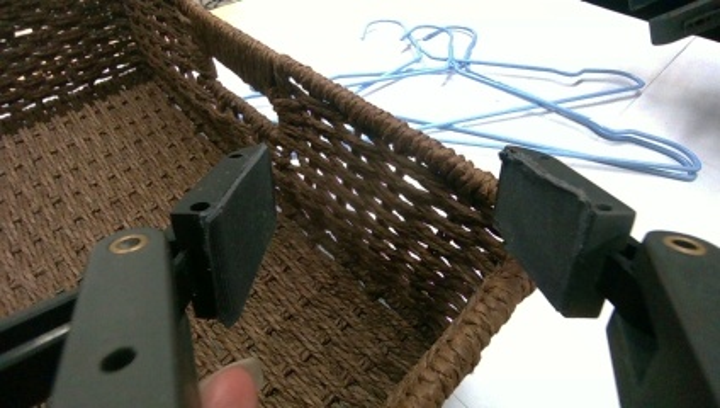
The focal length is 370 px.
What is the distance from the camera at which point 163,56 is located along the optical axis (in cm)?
29.1

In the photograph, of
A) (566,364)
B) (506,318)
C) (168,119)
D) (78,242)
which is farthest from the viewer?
(168,119)

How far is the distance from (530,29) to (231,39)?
0.404 meters

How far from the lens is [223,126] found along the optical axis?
26.2 cm

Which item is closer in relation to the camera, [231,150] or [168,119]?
[231,150]

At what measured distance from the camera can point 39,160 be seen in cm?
27.7

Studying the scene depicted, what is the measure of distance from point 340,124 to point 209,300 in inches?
4.29

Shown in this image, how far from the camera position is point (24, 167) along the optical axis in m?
0.271

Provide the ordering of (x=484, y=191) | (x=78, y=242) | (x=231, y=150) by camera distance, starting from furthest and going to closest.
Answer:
(x=231, y=150) > (x=78, y=242) > (x=484, y=191)

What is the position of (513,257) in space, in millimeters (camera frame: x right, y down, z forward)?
(41, 14, 98)

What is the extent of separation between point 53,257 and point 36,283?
17mm

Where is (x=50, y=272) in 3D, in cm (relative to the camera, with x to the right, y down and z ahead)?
(-18.5, 4.2, 21.9)

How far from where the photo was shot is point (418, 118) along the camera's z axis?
1.092 ft

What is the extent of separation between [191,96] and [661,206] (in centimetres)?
36.5

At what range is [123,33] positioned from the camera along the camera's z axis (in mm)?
325

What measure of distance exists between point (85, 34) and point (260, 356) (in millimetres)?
307

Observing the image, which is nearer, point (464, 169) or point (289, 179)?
point (464, 169)

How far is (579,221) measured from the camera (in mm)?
74

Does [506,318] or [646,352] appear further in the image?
[506,318]

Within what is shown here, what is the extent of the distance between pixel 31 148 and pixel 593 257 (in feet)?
1.219

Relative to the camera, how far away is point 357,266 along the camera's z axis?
224mm

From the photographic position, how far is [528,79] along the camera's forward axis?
15.15 inches

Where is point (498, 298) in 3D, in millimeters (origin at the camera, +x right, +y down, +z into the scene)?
(36, 24, 94)
